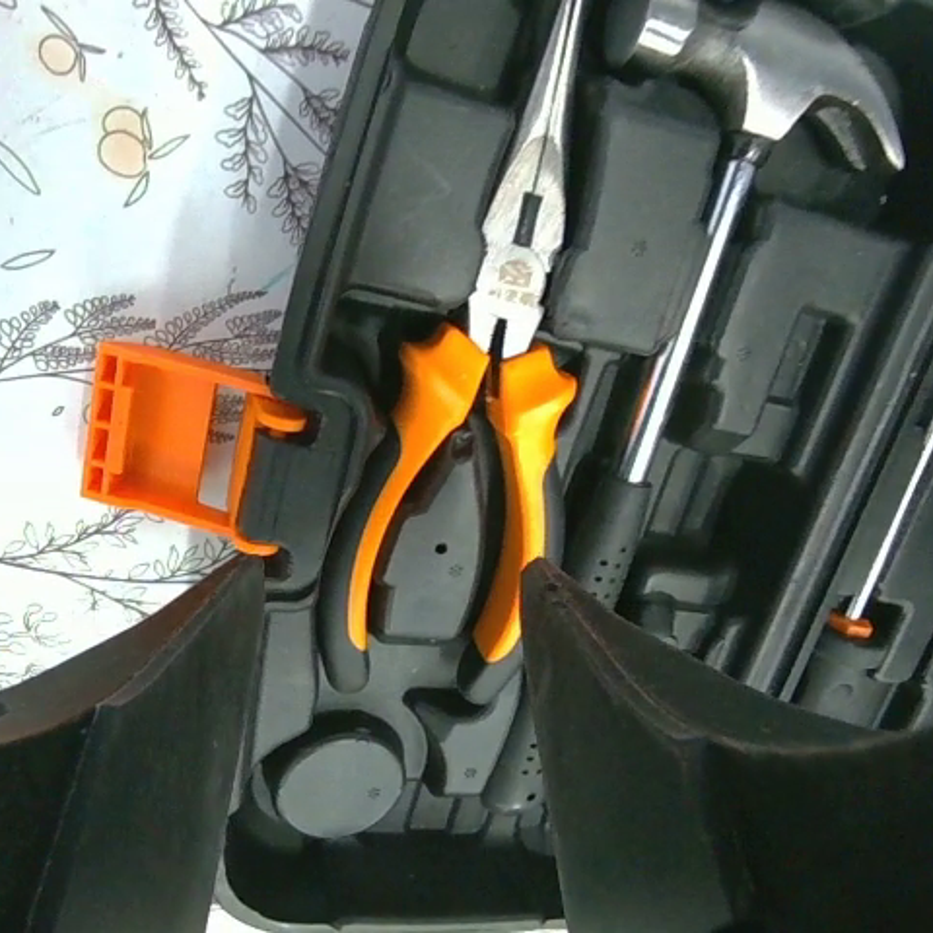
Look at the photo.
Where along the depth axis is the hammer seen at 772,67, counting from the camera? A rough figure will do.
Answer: about 15 cm
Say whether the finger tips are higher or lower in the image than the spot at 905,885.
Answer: higher
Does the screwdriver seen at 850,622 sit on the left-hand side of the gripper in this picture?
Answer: no
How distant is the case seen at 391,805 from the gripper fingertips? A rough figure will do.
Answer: about 9 cm
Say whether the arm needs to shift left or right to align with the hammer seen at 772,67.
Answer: right
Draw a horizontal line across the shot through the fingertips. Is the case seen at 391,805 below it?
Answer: yes
